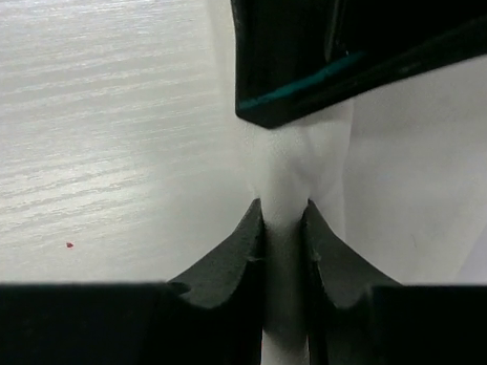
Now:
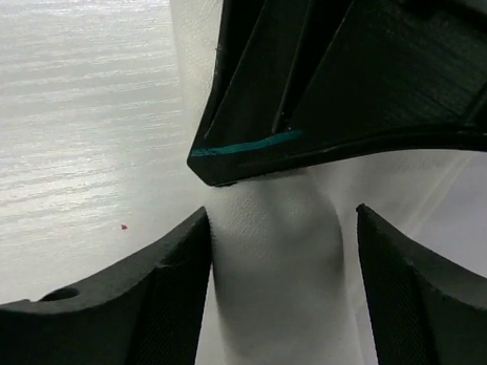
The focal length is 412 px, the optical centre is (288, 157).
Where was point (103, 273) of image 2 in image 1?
on the gripper
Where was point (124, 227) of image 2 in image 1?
[69, 245]
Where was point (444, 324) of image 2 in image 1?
on the gripper
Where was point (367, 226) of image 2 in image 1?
on the gripper
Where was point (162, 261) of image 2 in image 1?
on the gripper
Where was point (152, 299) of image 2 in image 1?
on the gripper
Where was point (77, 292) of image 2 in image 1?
on the gripper
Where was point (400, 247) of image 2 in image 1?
on the gripper
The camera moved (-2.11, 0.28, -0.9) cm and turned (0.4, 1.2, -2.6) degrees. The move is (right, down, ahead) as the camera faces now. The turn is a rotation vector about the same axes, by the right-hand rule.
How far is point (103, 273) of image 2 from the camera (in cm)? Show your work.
Match in image 1: it moves with the camera, so can't triangulate
Depth by eye ~ 8.9 cm
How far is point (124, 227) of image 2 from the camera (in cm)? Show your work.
Match in image 1: (69, 245)
Lens distortion: small
Without the rotation = (69, 245) rotated by (-0.4, -1.2, 2.6) degrees = (54, 239)
Parallax in x = 54 - 124 = -70 px
Pixels from centre = 54 - 288 = -234 px
Depth = (focal length * move right - pixels from centre * move ahead) / parallax = (412 * (-2.11) - (-234) * (-0.9)) / (-70) = (-869.32 - 210.6) / (-70) = -1079.92 / (-70) = 15.4 cm
